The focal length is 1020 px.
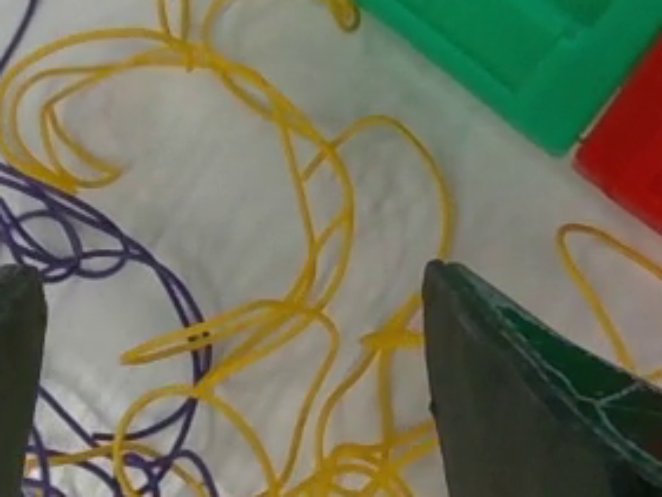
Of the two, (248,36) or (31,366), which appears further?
(248,36)

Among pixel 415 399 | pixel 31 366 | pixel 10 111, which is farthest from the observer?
pixel 10 111

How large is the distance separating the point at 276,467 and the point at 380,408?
0.094ft

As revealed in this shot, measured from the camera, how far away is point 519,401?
0.10m

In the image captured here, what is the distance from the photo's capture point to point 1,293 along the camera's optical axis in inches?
4.92

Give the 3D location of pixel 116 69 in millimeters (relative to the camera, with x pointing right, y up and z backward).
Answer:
(-59, 49, -271)

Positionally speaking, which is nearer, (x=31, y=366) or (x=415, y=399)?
(x=31, y=366)

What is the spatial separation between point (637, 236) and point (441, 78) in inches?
2.41

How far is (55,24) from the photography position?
276mm

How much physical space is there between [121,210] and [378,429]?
86 mm

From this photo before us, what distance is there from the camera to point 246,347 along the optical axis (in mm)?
255

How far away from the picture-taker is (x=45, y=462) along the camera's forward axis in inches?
9.95

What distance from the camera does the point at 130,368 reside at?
25.7 centimetres

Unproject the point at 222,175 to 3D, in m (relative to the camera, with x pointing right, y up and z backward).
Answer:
(-0.029, 0.019, -0.264)

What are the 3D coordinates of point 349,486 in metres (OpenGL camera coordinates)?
(0.004, -0.056, -0.247)

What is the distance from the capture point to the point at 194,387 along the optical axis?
253mm

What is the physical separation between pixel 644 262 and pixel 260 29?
0.371 ft

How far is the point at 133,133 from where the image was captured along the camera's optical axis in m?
0.27

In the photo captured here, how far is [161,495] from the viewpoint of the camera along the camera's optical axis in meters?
0.25

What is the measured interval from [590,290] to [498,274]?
0.02 m

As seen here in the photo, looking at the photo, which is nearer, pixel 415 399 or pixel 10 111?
pixel 415 399

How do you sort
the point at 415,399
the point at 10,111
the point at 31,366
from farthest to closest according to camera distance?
the point at 10,111
the point at 415,399
the point at 31,366

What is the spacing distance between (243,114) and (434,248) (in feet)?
0.20
